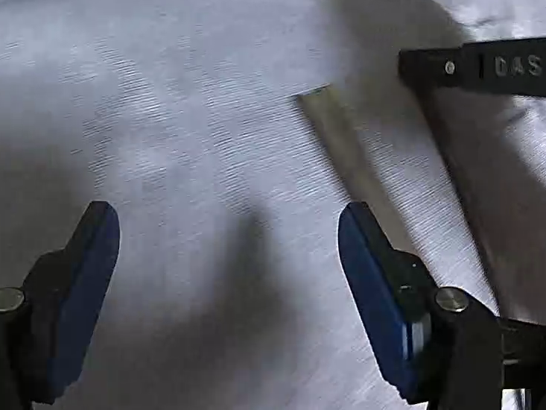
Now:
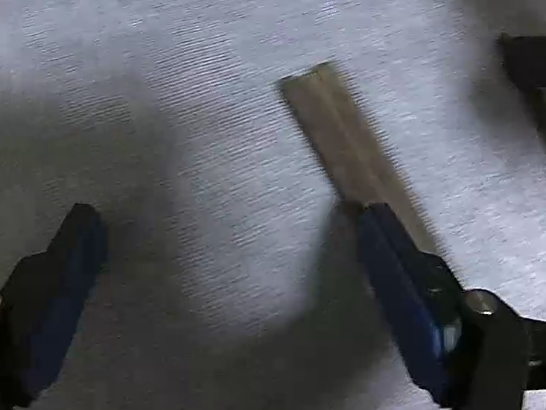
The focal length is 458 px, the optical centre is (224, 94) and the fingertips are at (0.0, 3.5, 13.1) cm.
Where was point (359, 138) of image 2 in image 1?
[350, 145]
